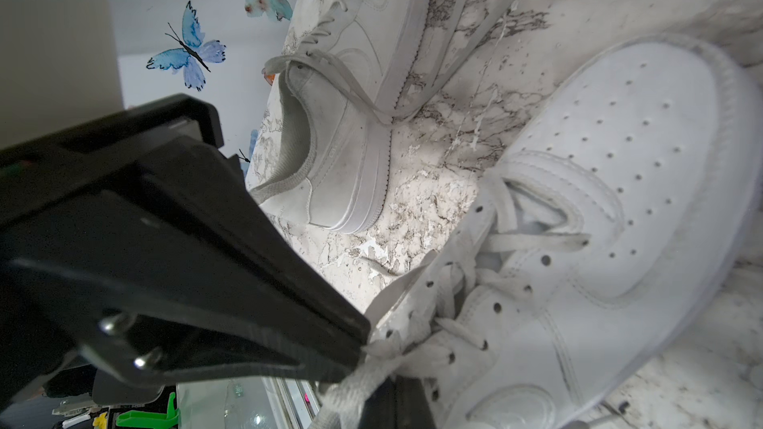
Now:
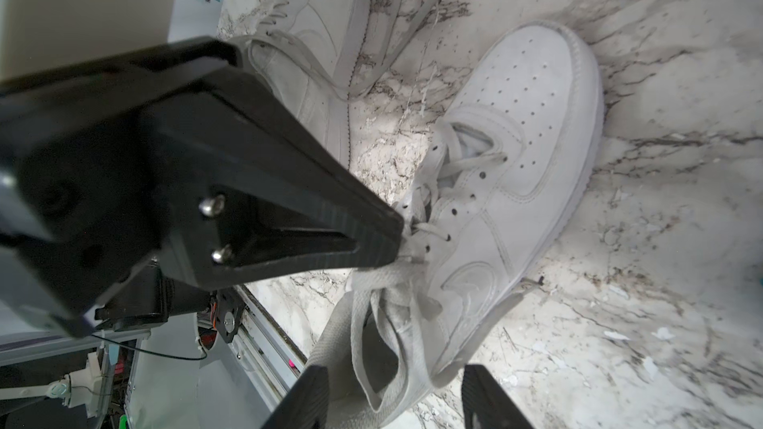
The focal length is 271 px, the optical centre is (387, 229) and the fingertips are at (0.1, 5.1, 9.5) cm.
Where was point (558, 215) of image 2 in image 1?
[667, 331]
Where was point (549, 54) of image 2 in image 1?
[676, 87]
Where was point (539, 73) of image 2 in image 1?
[655, 116]
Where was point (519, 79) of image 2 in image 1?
[618, 122]
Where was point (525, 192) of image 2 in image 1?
[614, 293]
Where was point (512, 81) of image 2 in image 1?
[607, 126]
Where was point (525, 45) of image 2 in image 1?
[632, 72]
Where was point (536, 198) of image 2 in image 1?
[632, 304]
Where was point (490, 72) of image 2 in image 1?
[571, 109]
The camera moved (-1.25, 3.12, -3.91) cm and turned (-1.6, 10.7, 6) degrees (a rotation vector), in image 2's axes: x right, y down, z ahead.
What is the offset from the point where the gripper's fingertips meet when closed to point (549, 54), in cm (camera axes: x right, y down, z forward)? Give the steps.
Match in image 1: (676, 87)
Lens distortion: small
Corrected for the turn = (676, 87) rotated by (1.6, -10.7, -6) degrees = (575, 76)
Disparity in x = 575 - 549 = 26 px
Pixels from centre = 575 - 387 = 188 px
Depth = (focal length * move right - pixels from centre * move ahead) / disparity = (271 * (-1.25) - 188 * (-3.91)) / 26 = (-338.75 - (-735.08)) / 26 = 396.33 / 26 = 15.2 cm
Right of the camera ~ 9.1 cm
Down from the camera ~ -9.2 cm
Offset = (right, down, depth) - fingertips = (9.1, -9.2, 15.2) - (0.1, 5.1, 9.5) = (9.0, -14.3, 5.7) cm
Is that point where the fingertips would close? no
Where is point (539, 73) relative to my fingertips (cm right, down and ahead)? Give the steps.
Match in image 1: (655, 116)
Lens distortion: small, but non-square pixels can throw off triangulation
Depth ~ 15.2 cm
Right of the camera ~ 8.6 cm
Down from the camera ~ -8.2 cm
Offset = (right, down, depth) - fingertips = (8.6, -8.2, 15.2) - (0.1, 5.1, 9.5) = (8.5, -13.3, 5.7) cm
Is that point where the fingertips would close? no
